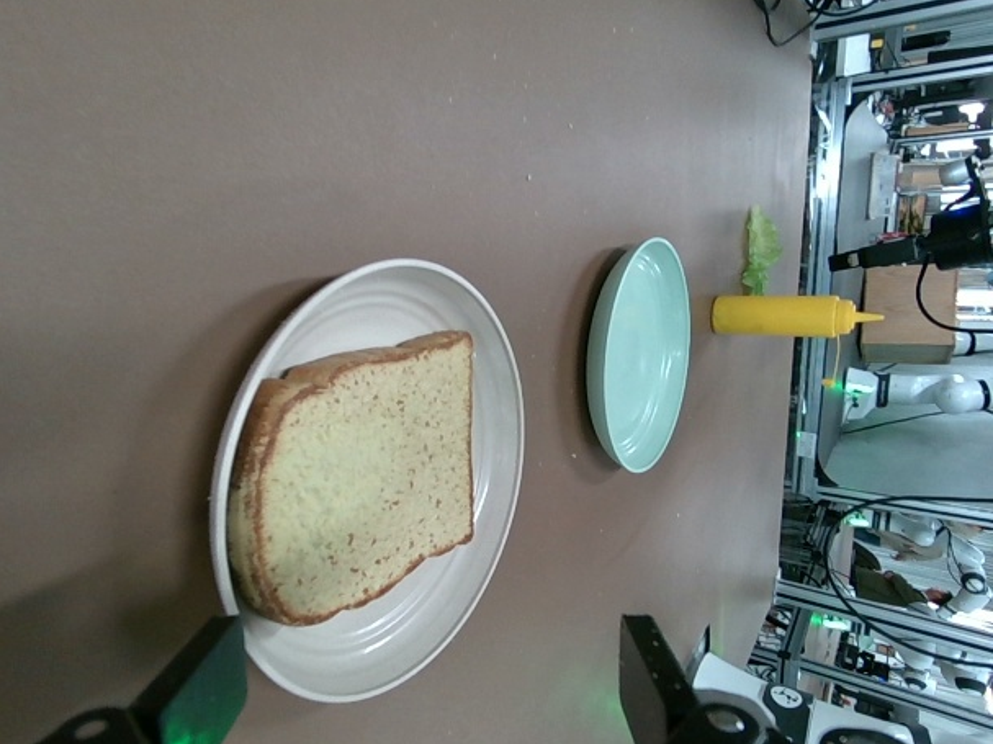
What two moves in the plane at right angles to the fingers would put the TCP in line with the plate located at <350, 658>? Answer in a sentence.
Translate 4.9cm to the left and 7.7cm down.
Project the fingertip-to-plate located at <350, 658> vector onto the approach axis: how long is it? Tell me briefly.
Looks like 12.8cm.
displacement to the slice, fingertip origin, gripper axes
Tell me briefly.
Should be 4.2cm to the left, 1.0cm up and 10.2cm forward.
